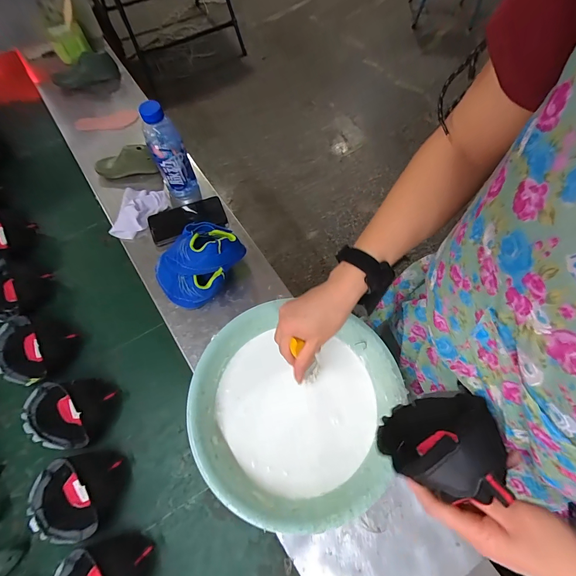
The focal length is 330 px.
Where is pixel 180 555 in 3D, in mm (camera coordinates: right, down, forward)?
(-166, 415, 505)

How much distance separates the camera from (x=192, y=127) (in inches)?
63.72

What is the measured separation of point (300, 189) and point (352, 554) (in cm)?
147.5

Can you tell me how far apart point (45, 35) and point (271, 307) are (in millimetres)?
980

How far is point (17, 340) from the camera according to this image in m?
0.598

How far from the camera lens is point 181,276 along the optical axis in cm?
60.9

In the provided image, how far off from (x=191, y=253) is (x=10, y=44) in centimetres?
84.4

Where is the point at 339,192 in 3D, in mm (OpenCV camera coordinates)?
(265, -495, 1686)

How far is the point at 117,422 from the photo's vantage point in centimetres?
58.5

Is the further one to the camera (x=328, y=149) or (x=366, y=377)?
(x=328, y=149)

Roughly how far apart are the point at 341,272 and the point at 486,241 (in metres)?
0.190

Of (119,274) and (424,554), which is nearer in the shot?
(424,554)

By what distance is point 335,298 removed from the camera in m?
0.389

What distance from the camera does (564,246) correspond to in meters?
0.157

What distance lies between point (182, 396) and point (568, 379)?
57.7 centimetres

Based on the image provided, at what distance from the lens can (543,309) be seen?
0.570 ft

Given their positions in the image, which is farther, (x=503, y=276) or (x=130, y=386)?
(x=130, y=386)

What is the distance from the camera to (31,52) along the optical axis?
876 mm

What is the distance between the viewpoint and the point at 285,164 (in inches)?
67.57

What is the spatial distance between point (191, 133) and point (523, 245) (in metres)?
1.734

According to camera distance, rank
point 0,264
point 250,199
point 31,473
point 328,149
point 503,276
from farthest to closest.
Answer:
point 328,149, point 250,199, point 0,264, point 31,473, point 503,276

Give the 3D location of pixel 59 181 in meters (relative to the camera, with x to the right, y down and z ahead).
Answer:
(-0.528, -0.246, 0.754)

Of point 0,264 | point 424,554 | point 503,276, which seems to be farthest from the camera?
point 0,264
